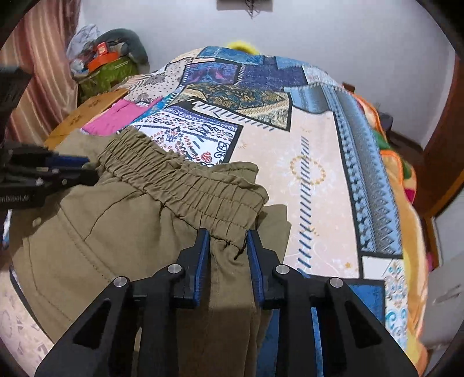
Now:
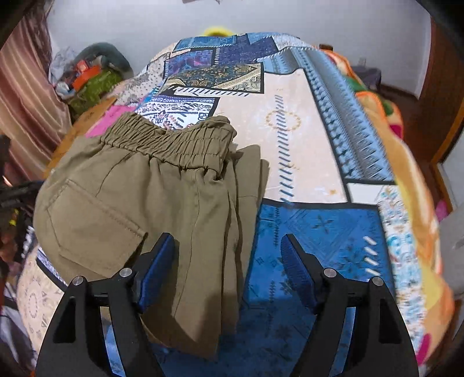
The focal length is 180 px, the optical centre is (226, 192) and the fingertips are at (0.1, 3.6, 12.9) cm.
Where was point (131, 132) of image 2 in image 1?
[138, 161]
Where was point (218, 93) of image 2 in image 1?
[241, 120]
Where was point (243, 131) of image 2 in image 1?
[264, 176]
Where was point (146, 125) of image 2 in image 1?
[157, 153]
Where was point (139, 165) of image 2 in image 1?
[145, 213]
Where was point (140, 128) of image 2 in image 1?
[149, 156]
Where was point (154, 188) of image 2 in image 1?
[163, 250]
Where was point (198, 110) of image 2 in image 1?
[218, 137]
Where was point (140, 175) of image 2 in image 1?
[146, 226]
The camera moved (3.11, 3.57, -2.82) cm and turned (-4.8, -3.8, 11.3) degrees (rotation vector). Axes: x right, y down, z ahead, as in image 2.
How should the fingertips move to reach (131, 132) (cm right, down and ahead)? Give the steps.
Same point in image 1: (138, 161)
Lens distortion: too large to triangulate
Estimated depth ≈ 17.2 cm
Right of the camera ≈ -10.6 cm
Down from the camera ≈ -6.6 cm
From the fingertips = (right, down, depth) − fingertips = (-10.6, -6.6, 17.2) − (0.1, 3.6, 12.9) = (-10.7, -10.2, 4.3) cm
Between the fingers? no
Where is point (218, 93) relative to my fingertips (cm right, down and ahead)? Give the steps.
Same point in image 1: (241, 120)
Lens distortion: too large to triangulate
Estimated depth ≈ 28.6 cm
Right of the camera ≈ -1.5 cm
Down from the camera ≈ -17.7 cm
From the fingertips = (right, down, depth) − fingertips = (-1.5, -17.7, 28.6) − (0.1, 3.6, 12.9) = (-1.6, -21.3, 15.7) cm
Between the fingers? no
